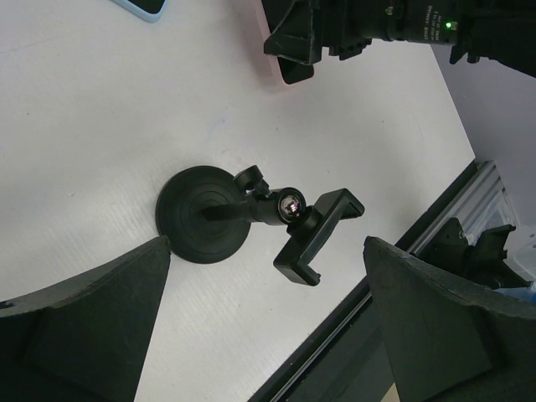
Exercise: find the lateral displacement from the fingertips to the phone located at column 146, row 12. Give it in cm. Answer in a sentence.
The lateral shift required before the jaws line up with the phone located at column 146, row 12 is 13.3 centimetres left.
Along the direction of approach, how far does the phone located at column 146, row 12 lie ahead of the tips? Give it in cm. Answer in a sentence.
Along the gripper's pointing direction, the phone located at column 146, row 12 lies ahead of the fingertips by 30.4 centimetres.
